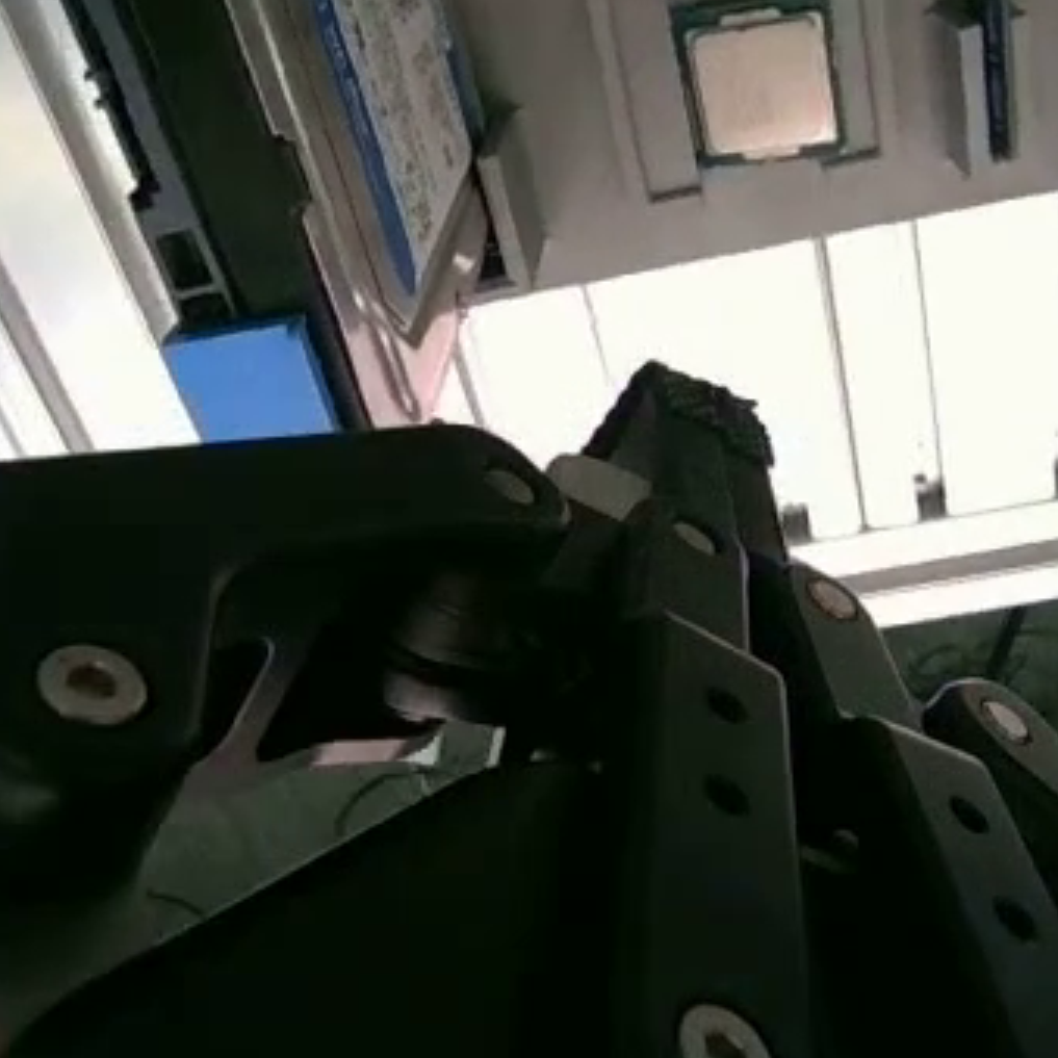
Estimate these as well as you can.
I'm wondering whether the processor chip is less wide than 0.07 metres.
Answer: Yep
